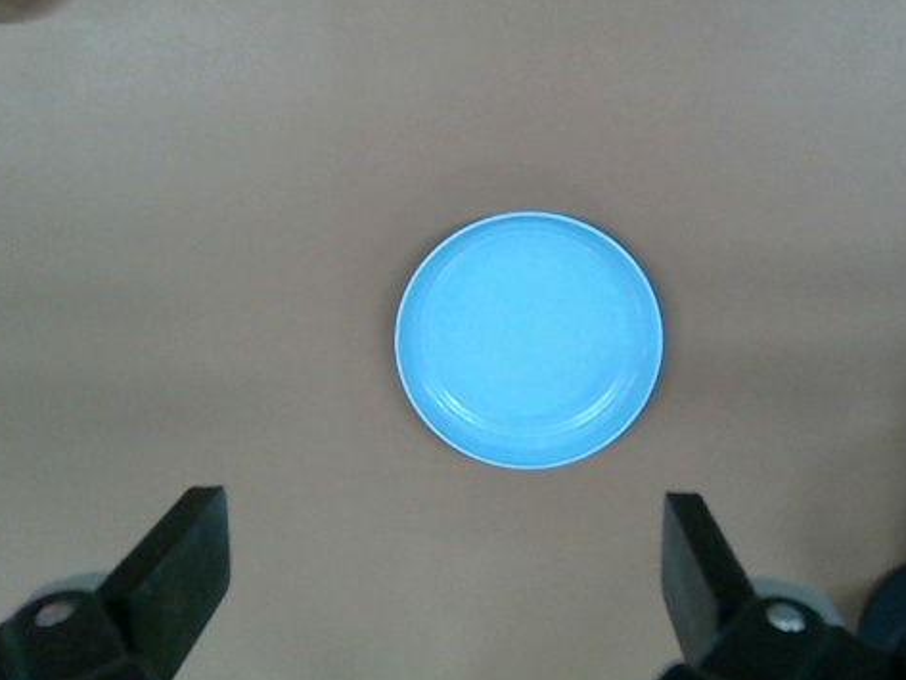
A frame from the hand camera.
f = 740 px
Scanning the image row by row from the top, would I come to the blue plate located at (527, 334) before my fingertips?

Yes

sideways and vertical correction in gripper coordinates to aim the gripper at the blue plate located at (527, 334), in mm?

Right: 35 millimetres, down: 58 millimetres

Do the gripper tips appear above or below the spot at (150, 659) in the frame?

Above

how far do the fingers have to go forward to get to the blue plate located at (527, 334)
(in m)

0.398 metres

